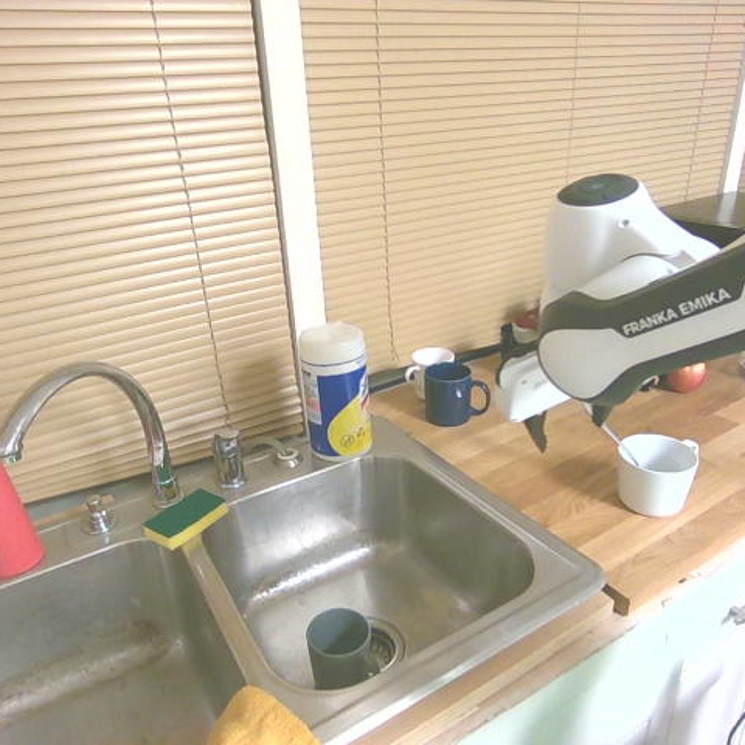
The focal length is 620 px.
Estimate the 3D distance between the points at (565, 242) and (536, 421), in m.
0.24
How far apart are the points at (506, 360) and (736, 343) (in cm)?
26.0
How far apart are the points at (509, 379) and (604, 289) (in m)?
0.18
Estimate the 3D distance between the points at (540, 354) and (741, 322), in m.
0.27
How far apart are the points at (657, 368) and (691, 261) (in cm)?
11.3
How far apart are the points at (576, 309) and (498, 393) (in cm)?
20.8
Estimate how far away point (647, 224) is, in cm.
52.7
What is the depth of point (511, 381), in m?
0.66
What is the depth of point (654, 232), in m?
0.53
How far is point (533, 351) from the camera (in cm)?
65.4
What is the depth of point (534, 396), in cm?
68.2
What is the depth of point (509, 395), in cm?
67.1
